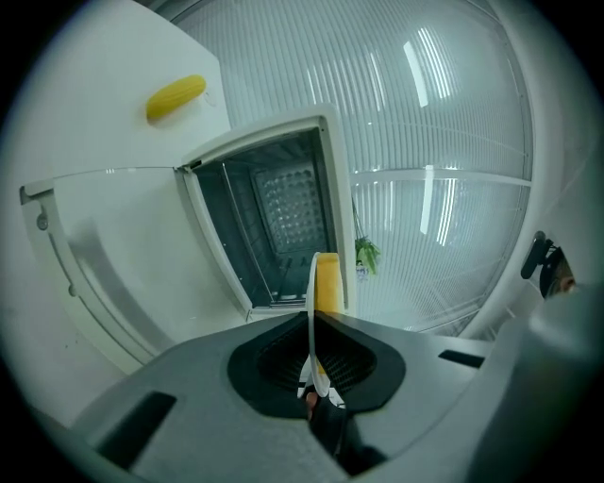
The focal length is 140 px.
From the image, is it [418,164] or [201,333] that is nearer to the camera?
[201,333]

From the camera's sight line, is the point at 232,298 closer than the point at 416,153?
Yes

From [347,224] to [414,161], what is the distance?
1.389 feet

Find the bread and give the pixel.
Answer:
(327, 282)

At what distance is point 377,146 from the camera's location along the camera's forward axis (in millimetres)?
367

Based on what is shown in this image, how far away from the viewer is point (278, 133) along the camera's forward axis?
158 mm

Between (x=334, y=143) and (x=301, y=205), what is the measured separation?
28.9 cm

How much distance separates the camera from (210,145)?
0.538 feet

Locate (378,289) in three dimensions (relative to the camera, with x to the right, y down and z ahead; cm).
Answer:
(36.0, 23.2, 63.6)

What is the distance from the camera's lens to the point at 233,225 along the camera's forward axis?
0.262 meters

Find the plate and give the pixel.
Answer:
[312, 310]

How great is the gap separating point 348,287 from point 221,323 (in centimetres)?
26.9

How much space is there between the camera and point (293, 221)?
1.530 feet

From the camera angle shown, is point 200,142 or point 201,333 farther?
point 200,142

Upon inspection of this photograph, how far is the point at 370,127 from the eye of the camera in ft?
1.127

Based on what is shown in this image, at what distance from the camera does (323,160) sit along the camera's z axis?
18.0 cm

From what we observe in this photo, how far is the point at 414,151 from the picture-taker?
13.94 inches

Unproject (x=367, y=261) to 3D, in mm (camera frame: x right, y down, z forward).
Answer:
(146, 47, 318)

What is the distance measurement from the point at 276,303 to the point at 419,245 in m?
0.600
